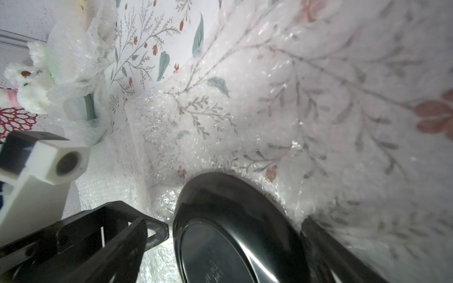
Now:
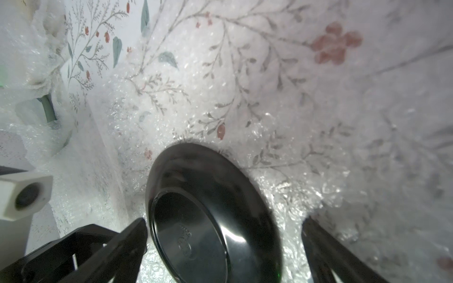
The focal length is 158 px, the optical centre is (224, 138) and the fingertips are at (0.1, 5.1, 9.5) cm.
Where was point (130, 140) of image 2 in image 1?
[165, 154]
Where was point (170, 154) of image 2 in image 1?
[206, 181]
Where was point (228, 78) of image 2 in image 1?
[289, 120]
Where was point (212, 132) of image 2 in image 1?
[259, 171]
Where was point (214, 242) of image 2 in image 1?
out of view
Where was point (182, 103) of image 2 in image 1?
[227, 133]
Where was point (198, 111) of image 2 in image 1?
[245, 146]
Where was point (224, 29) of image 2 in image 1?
[292, 68]
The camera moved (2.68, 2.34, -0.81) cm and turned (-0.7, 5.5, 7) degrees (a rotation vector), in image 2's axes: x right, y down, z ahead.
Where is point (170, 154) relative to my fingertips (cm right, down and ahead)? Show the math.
In image 1: (206, 181)
Lens distortion: small
Without the rotation = (206, 181) rotated by (0.7, -5.5, -7) degrees = (196, 182)
Parallax in y = 182 - 154 = 28 px
Pixels from centre = 182 - 138 = 44 px
Depth = (focal length × move down - pixels from centre × move ahead) / parallax = (158 × 2.34 - 44 × (-0.81)) / 28 = (369.72 - (-35.64)) / 28 = 405.36 / 28 = 14.5 cm
Right of the camera ≈ -5.0 cm
Down from the camera ≈ 1.3 cm
Offset = (right, down, depth) - fingertips = (-5.0, 1.3, 14.5) - (0.1, 5.1, 9.5) = (-5.1, -3.8, 5.0) cm
If I closed now, would that point be between the fingertips? no
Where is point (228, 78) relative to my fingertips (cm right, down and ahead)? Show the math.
In image 1: (289, 120)
Lens distortion: small
Without the rotation = (289, 120) rotated by (0.7, -5.5, -7) degrees = (269, 112)
Parallax in x = 269 - 228 = 41 px
Pixels from centre = 269 - 224 = 45 px
Depth = (focal length × move right - pixels from centre × move ahead) / parallax = (158 × 2.68 - 45 × (-0.81)) / 41 = (423.44 - (-36.45)) / 41 = 459.89 / 41 = 11.2 cm
Right of the camera ≈ 0.3 cm
Down from the camera ≈ -4.0 cm
Offset = (right, down, depth) - fingertips = (0.3, -4.0, 11.2) - (0.1, 5.1, 9.5) = (0.2, -9.1, 1.7) cm
If I closed now, would that point be between the fingertips? no
